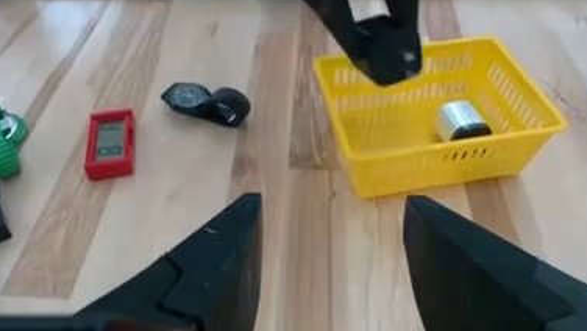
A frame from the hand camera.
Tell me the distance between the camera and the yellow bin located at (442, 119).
It's 39cm away.
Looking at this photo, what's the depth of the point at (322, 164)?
The point at (322, 164) sits about 40cm away.
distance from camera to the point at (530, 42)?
About 50cm.
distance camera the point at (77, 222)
The camera is 36cm from the point at (77, 222).
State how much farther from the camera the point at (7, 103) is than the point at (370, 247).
Close to 11cm.
